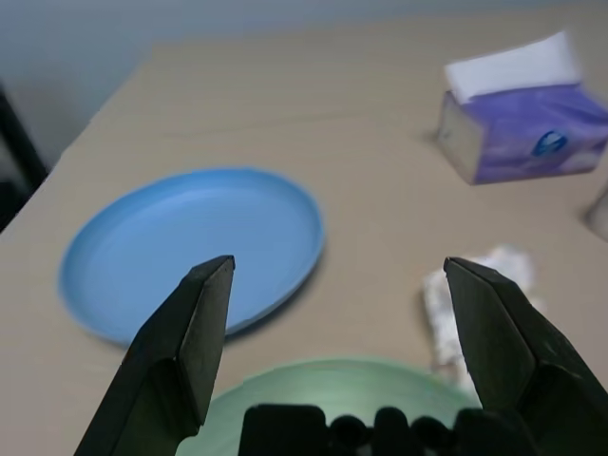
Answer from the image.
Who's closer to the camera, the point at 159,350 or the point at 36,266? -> The point at 159,350
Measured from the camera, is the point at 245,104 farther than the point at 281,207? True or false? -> True
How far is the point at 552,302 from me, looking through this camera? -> 23.0 centimetres
